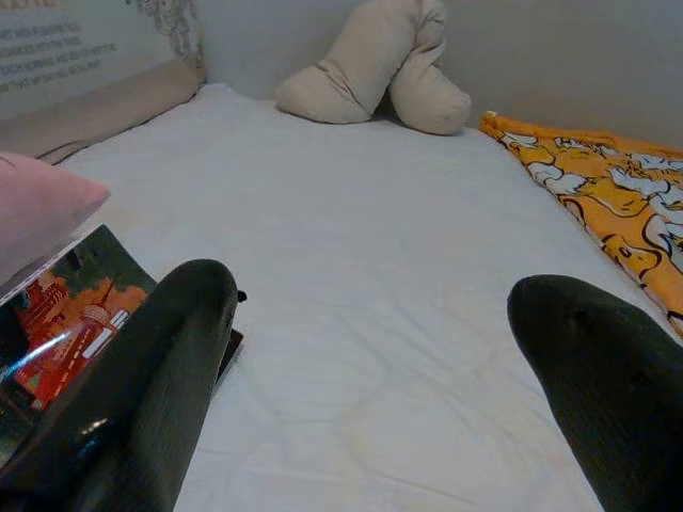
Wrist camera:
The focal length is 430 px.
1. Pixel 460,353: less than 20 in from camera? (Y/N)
Y
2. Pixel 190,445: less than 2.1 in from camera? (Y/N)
N
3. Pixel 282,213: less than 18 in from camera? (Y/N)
N
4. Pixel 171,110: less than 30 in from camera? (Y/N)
N
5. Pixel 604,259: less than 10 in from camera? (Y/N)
N
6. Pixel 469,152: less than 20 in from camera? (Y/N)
N
